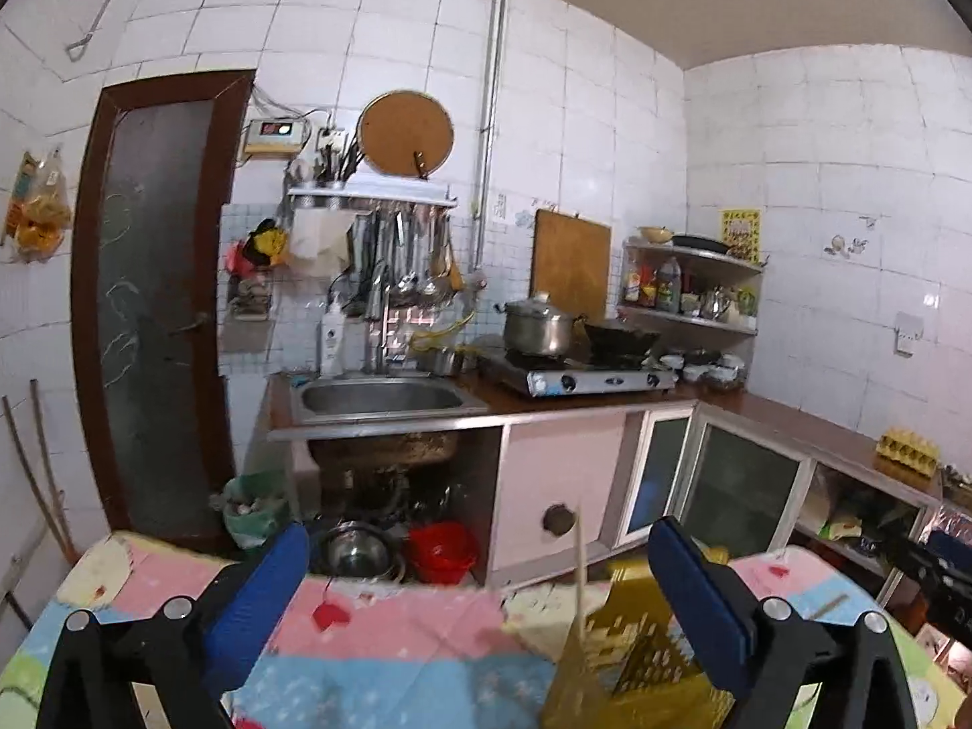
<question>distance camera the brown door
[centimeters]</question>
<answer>108 centimeters.</answer>
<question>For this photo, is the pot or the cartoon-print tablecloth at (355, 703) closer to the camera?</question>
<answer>The cartoon-print tablecloth.</answer>
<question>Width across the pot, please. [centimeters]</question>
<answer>22 centimeters.</answer>
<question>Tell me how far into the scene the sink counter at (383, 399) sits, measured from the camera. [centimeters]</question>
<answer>117 centimeters.</answer>
